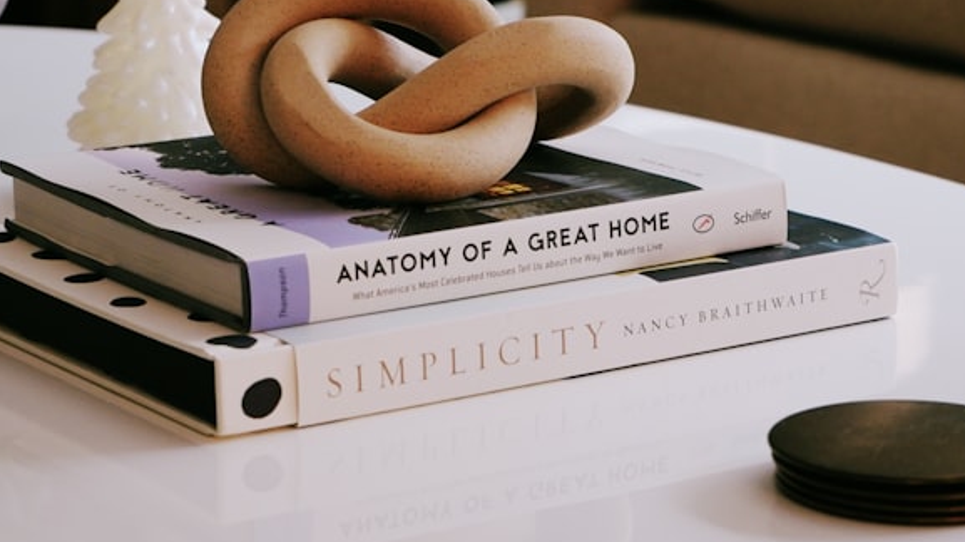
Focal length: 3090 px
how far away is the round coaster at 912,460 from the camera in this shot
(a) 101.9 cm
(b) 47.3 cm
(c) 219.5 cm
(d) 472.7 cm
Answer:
a
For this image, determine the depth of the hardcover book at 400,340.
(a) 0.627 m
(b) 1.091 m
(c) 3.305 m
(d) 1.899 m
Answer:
b
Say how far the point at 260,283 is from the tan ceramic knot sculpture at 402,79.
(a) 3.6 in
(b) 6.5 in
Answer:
b
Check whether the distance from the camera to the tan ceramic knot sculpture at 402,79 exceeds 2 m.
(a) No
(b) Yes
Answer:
a
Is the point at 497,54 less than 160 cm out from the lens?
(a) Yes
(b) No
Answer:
a
